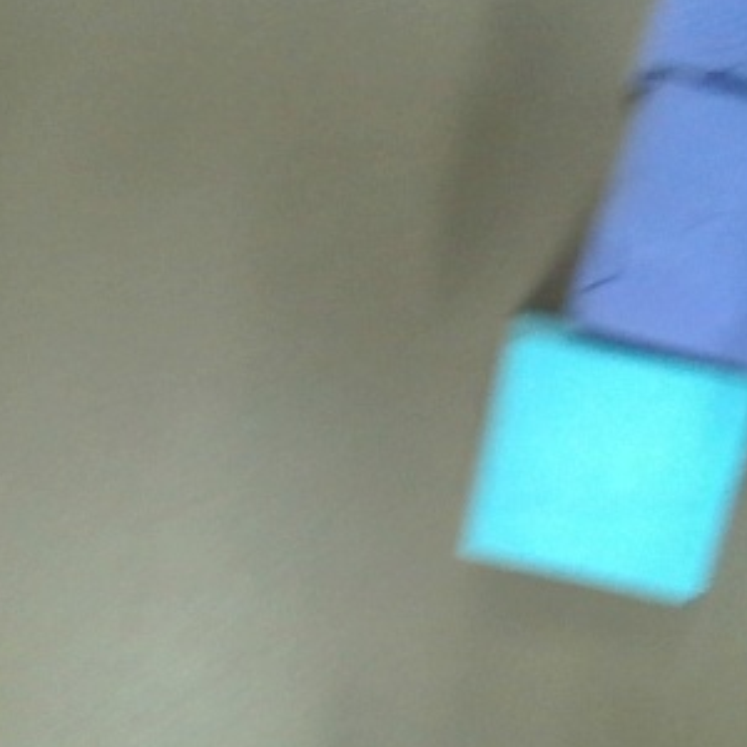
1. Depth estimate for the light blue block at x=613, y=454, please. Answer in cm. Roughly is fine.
Approximately 24 cm.
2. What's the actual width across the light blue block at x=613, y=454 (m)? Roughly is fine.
Approximately 0.06 m.
